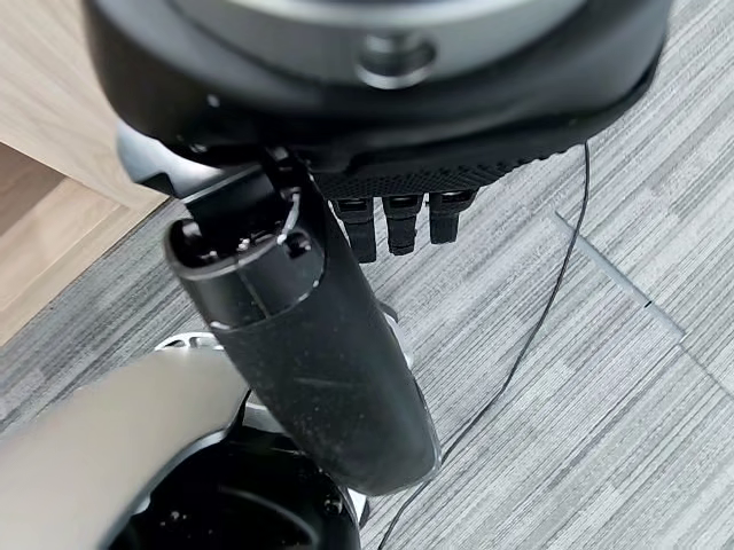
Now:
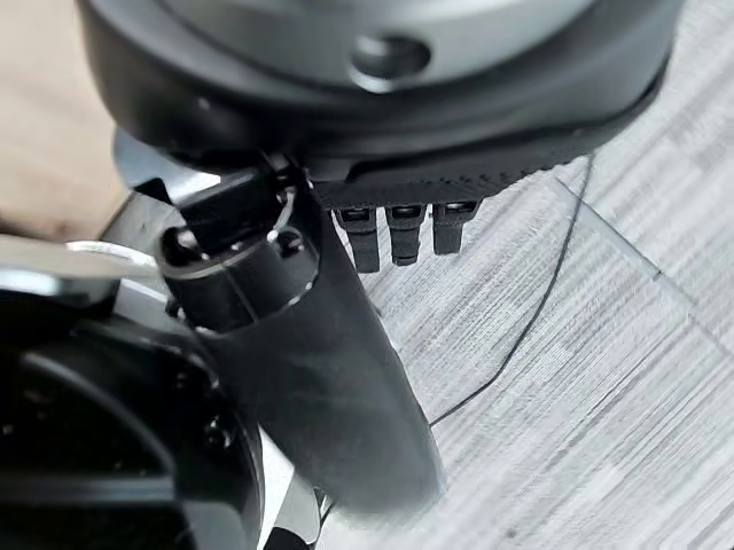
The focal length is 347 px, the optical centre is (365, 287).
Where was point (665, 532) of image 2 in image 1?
out of view
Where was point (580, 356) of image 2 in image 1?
[581, 375]
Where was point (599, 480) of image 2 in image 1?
[601, 504]
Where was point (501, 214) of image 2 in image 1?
[509, 239]
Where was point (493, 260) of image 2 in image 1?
[502, 278]
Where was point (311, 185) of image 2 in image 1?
on the gripper
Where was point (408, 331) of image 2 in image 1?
[420, 338]
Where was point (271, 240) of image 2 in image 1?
moved
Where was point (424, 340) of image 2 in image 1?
[435, 347]
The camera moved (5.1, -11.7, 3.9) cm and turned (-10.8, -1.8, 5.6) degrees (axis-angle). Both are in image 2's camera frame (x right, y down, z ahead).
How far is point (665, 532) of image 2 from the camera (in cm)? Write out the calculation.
Match in image 1: out of view, so can't triangulate
Estimated depth ≈ 58.6 cm
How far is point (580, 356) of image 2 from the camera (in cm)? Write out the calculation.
Match in image 1: (581, 375)
Lens distortion: small
With the camera's turn undone = (581, 375) rotated by (10.8, 1.8, -5.6) degrees = (595, 287)
Parallax in y = 287 - 356 = -69 px
Pixels from centre = 287 - 287 = 0 px
Depth = (focal length × move down - pixels from centre × move ahead) / parallax = (347 × (-11.7) - 0 × 3.9) / (-69) = (-4059.9 - 0) / (-69) = -4059.9 / (-69) = 58.8 cm
